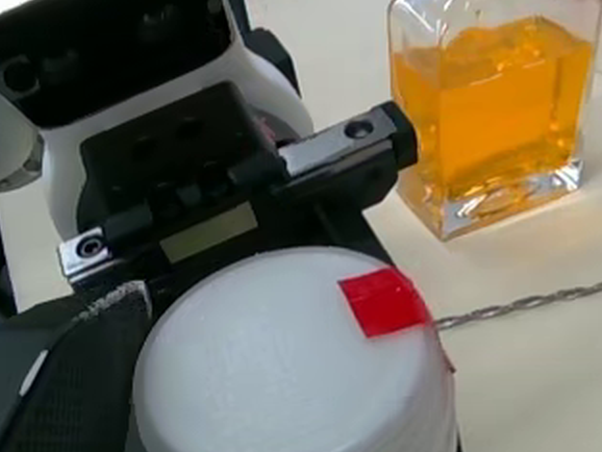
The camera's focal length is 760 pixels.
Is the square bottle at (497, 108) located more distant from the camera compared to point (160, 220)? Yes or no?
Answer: yes
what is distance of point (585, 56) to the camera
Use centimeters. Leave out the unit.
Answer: 35.9
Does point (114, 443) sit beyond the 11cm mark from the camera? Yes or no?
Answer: no
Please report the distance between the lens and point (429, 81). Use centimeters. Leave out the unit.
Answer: 34.3
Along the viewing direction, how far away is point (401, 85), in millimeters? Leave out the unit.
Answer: 369
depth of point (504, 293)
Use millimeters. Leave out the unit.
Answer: 356
